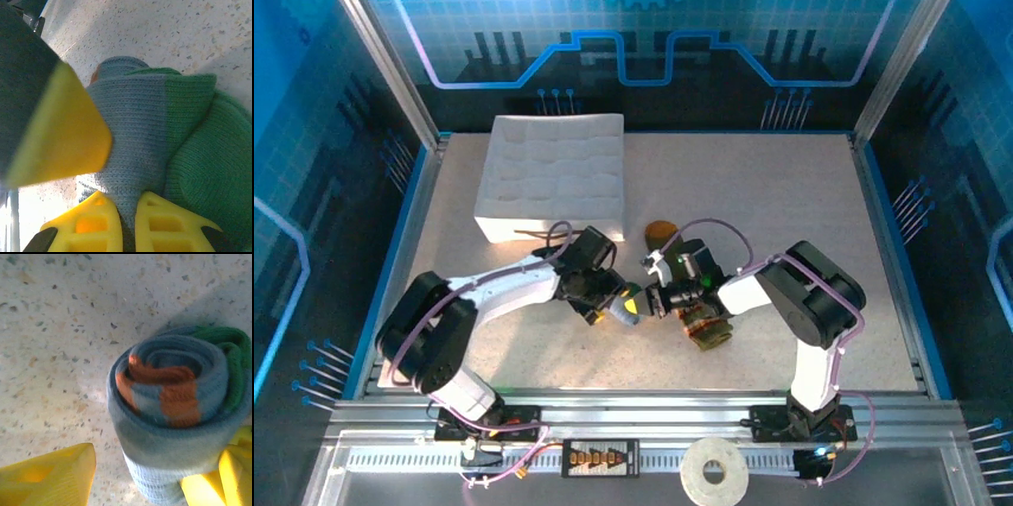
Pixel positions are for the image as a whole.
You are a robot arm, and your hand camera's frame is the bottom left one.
The off-center distance of the grey-blue sock @ (169, 412) from the gripper centerline is 0.5 cm to the right.
The tool-frame vertical offset from the gripper line to the grey-blue sock @ (169, 412) comes out to 2.9 cm up.
